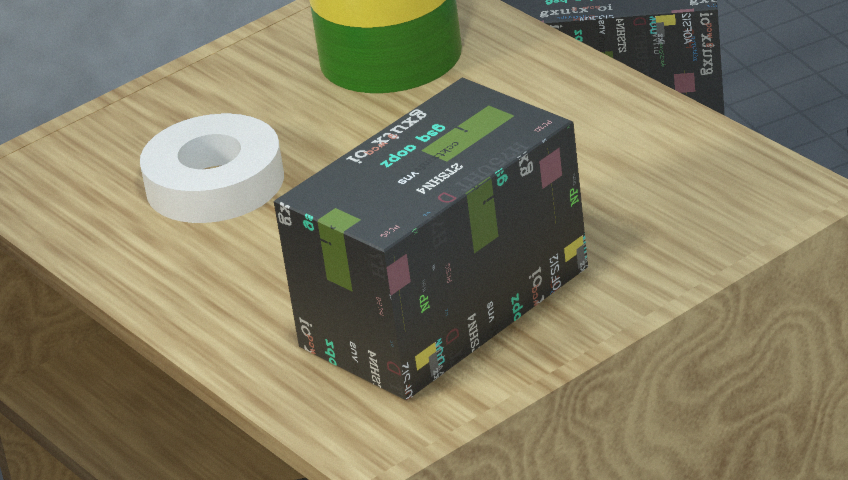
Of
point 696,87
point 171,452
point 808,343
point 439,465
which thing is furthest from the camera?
point 696,87

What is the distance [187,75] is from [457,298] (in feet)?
1.020

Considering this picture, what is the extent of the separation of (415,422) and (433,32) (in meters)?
0.289

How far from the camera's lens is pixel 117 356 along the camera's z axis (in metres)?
1.552

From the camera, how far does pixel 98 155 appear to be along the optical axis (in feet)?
4.834

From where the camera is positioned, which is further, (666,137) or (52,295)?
(52,295)

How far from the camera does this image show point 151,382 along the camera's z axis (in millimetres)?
1529

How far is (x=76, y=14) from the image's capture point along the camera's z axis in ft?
6.522

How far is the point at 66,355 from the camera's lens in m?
1.558

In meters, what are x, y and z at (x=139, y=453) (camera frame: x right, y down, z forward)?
(-0.147, 0.110, 1.480)

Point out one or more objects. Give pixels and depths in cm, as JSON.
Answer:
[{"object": "box", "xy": [433, 236], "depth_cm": 124.9}]

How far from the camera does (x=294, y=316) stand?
4.285 ft

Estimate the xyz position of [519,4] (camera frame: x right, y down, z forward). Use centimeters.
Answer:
(5.7, -14.0, 170.9)

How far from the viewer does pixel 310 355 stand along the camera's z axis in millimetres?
1311

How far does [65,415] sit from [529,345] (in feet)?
1.060

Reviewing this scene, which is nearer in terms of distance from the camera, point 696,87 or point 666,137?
point 666,137

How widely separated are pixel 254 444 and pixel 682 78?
39.0 cm

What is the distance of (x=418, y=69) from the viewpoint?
4.879ft
